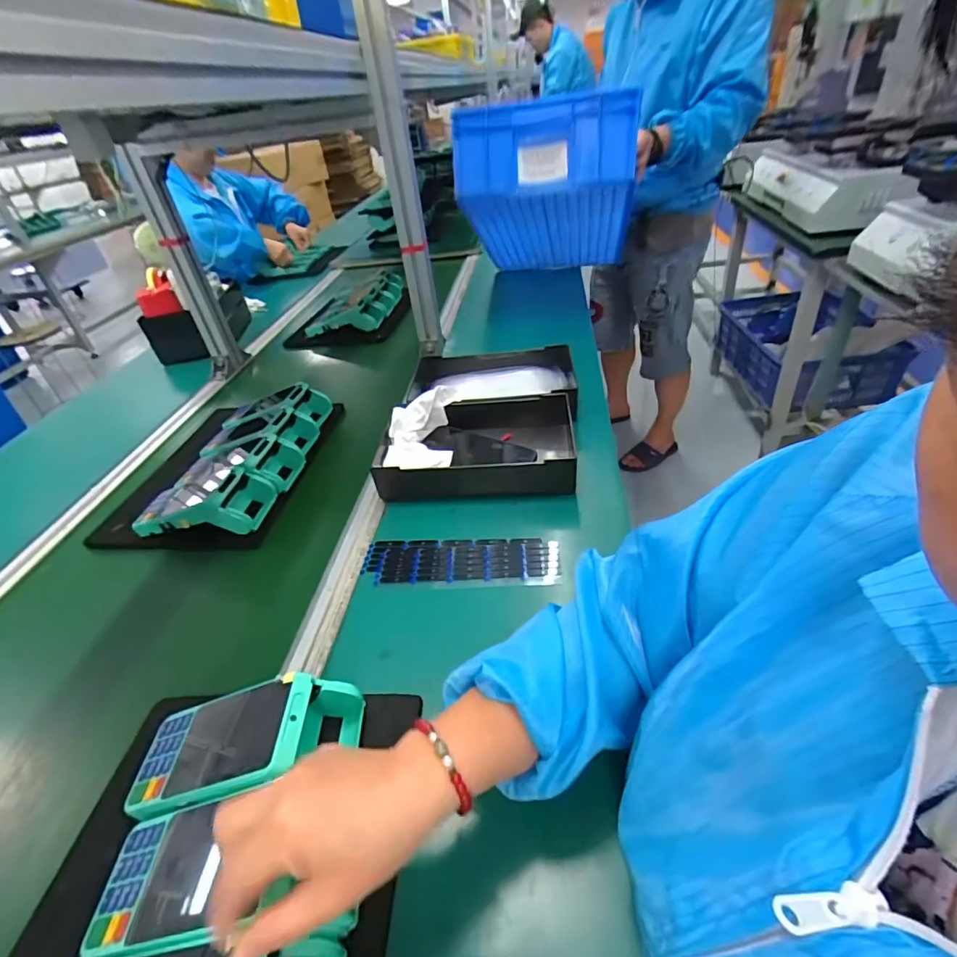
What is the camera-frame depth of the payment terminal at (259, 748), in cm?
38.4
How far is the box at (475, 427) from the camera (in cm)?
73.5
